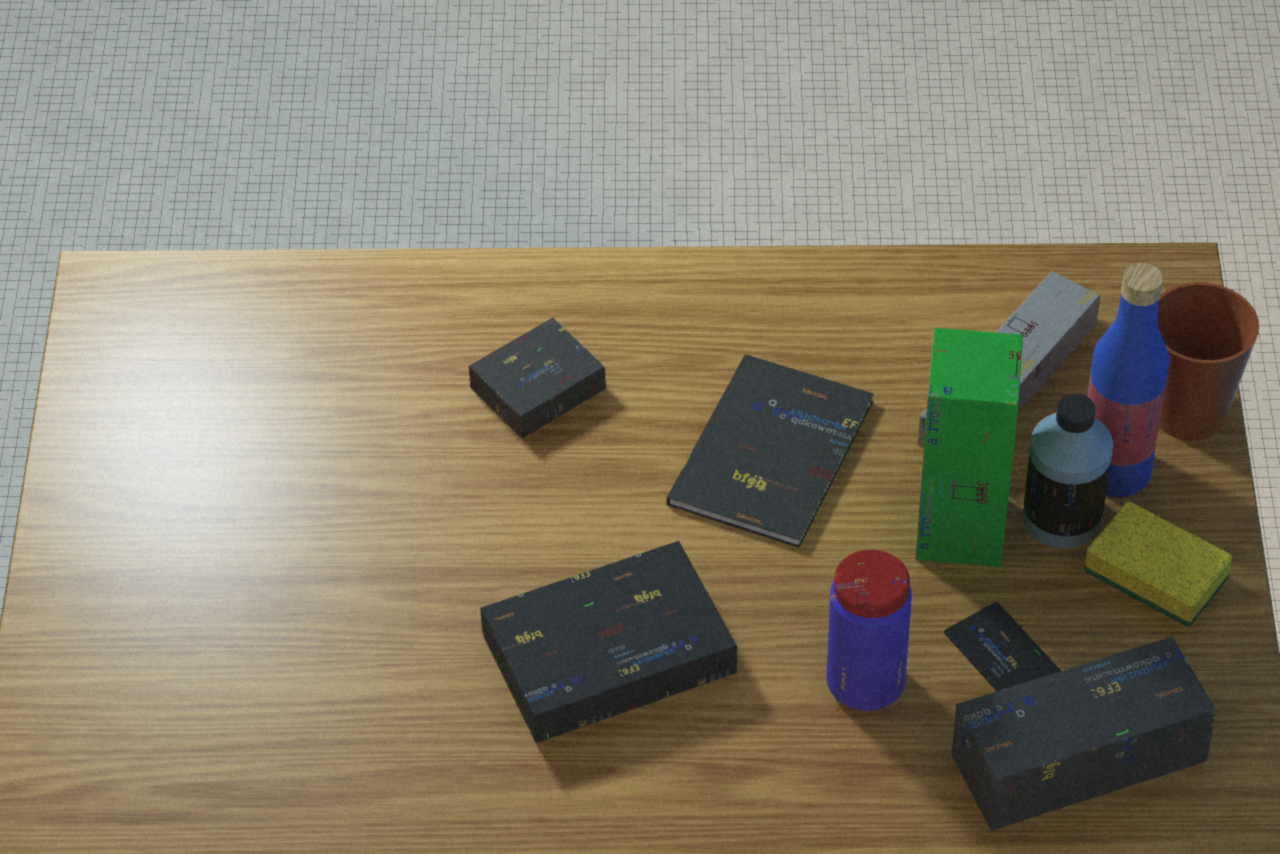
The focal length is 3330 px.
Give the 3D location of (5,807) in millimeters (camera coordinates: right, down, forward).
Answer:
(-484, 290, 2538)

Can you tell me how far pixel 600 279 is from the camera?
288.9 cm

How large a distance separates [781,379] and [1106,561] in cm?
32.9

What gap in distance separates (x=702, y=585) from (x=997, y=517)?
23.9 cm

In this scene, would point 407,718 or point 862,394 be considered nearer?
point 407,718

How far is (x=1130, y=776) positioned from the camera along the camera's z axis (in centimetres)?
252.4

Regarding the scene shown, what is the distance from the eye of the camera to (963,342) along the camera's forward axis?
2565 mm

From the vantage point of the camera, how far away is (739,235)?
408.0 cm

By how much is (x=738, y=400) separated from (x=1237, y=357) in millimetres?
414

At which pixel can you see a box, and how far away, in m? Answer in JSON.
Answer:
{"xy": [968, 446], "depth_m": 2.567}

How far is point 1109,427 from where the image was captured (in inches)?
104.72

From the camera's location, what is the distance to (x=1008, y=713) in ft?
8.20

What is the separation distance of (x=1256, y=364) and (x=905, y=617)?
5.023 feet

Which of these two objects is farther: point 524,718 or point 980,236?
point 980,236

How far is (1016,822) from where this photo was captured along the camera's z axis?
2514 mm

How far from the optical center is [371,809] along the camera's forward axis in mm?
2532

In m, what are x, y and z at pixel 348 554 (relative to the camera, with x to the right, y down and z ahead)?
(-0.236, 0.103, 2.694)

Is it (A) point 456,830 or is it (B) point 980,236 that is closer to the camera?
(A) point 456,830
